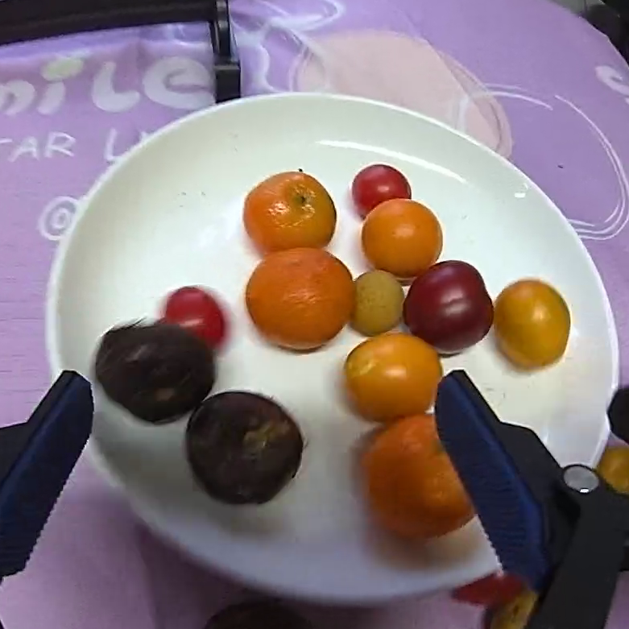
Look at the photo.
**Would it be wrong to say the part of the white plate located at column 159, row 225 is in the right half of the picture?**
Yes

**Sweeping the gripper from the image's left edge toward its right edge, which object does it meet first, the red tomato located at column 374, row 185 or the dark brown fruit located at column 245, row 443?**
The dark brown fruit

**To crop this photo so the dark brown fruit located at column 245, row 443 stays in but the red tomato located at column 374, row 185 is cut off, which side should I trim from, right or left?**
Right

